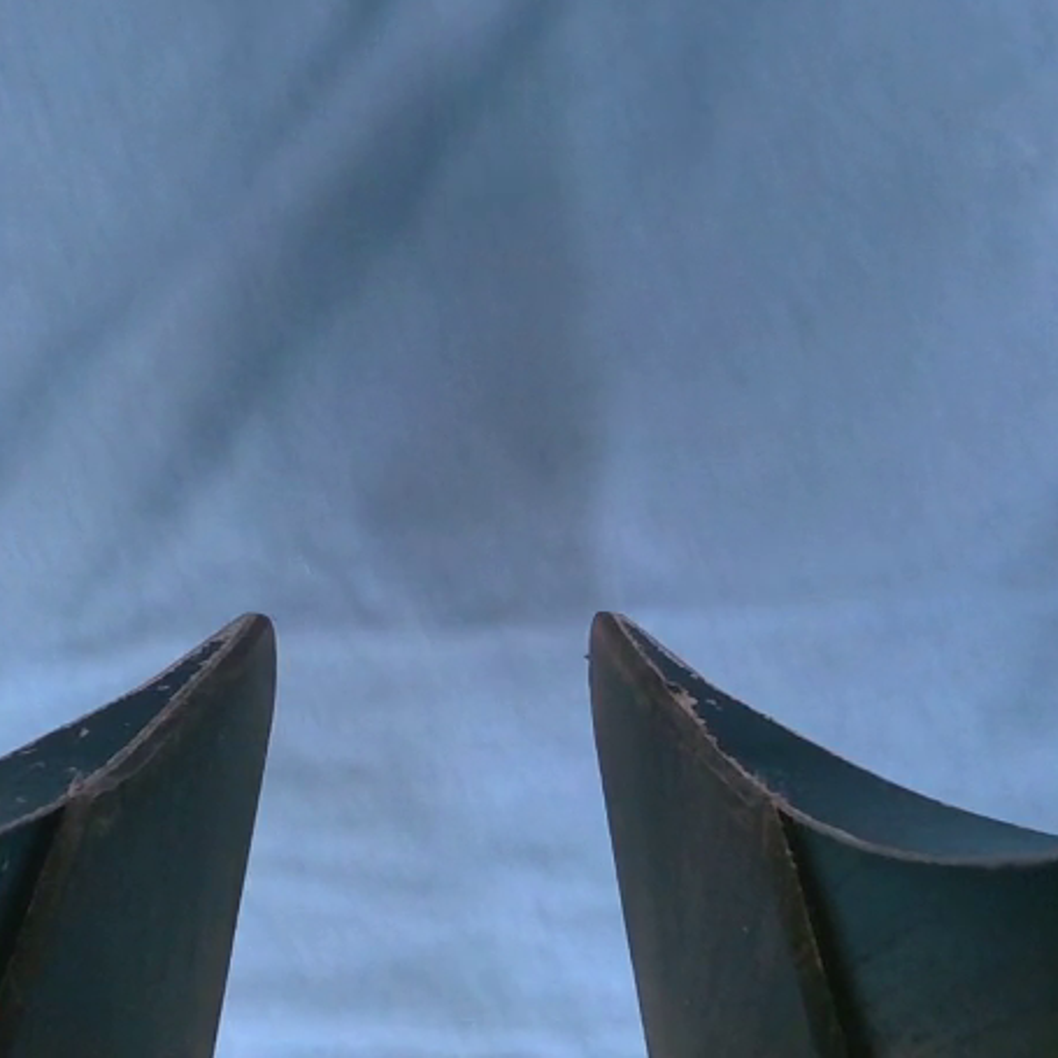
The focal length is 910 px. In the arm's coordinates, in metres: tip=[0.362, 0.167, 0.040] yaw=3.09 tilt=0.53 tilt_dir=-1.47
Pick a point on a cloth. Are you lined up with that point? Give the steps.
Cloth: pixel (424, 303)
Where the gripper would land: (443, 571)
Offset right in the image ≈ -0.004 m
Offset up in the image ≈ 0.050 m
Image right, in the arm's axes = (cos(yaw), sin(yaw)) = (cos(3.09), sin(3.09)) = (-0.999, 0.052)
Image up, in the arm's axes = (-sin(yaw), cos(yaw)) = (-0.052, -0.999)
Move = offset right · image right + offset up · image up = -0.004 · (-0.999, 0.052) + 0.050 · (-0.052, -0.999) = (0.001, -0.050) m
Goal = tip + move = (0.362, 0.167) + (0.001, -0.050) = (0.363, 0.117) m
Distance to move = √(0.001² + (-0.050)²) = 0.050 m
Lined up (within 0.02 m)? 0.050 ≥ 0.02, so no
